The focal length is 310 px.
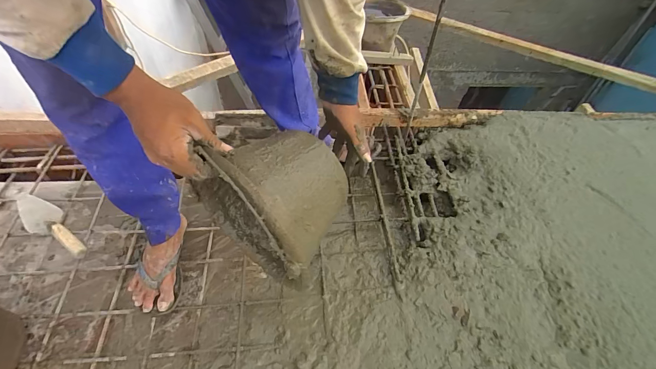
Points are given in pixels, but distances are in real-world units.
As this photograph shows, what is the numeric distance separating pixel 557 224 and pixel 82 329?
1.185 m

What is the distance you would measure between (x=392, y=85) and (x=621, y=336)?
3.205 ft

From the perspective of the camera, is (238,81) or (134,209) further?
(238,81)

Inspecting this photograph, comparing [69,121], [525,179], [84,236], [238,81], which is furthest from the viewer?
[238,81]

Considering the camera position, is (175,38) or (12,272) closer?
(12,272)

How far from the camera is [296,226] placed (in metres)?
0.393

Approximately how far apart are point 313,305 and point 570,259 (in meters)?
0.632

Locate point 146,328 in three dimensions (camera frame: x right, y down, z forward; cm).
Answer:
(-41.0, 32.6, 70.1)

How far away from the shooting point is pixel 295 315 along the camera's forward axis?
0.704 meters

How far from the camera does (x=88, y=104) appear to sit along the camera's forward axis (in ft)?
1.500

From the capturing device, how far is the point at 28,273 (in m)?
0.745

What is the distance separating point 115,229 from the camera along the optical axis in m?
0.828

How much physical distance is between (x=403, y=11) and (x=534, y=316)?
3.800ft

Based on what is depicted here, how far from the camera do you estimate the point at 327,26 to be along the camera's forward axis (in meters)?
0.439

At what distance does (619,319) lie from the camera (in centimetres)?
68.3

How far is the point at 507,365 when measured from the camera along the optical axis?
0.636 meters

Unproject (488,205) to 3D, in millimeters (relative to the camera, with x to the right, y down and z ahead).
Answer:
(437, 58, 844)

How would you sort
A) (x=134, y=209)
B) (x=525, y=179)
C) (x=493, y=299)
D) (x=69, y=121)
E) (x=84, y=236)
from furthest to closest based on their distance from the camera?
(x=525, y=179) > (x=84, y=236) > (x=493, y=299) > (x=134, y=209) > (x=69, y=121)

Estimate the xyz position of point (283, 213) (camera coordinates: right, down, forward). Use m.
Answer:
(-0.054, 0.035, 0.376)

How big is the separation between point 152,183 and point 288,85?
14.13 inches

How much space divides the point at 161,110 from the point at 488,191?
0.836 m

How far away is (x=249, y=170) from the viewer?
384mm

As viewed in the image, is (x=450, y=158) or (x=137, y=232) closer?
(x=137, y=232)
